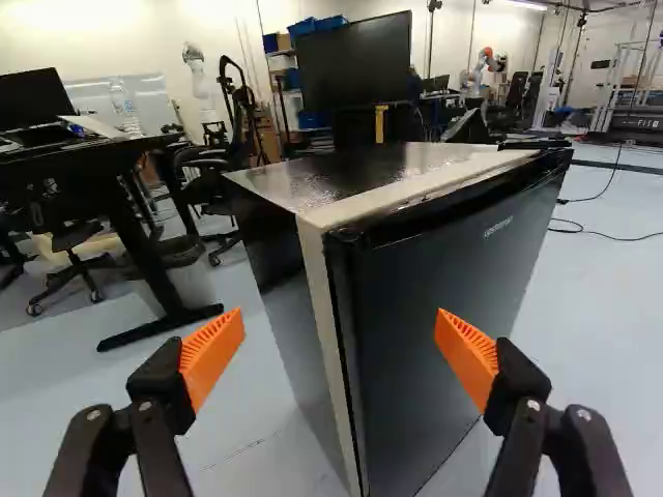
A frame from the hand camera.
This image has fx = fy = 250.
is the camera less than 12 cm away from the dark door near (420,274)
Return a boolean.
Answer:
False
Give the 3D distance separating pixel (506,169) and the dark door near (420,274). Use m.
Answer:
Looks like 0.201 m.
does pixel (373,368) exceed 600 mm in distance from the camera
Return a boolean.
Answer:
False
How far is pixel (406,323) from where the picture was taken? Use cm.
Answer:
Depth: 26.9 cm.
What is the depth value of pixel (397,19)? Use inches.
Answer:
Approximately 107.4 in.
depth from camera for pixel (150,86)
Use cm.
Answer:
It's about 350.7 cm away.
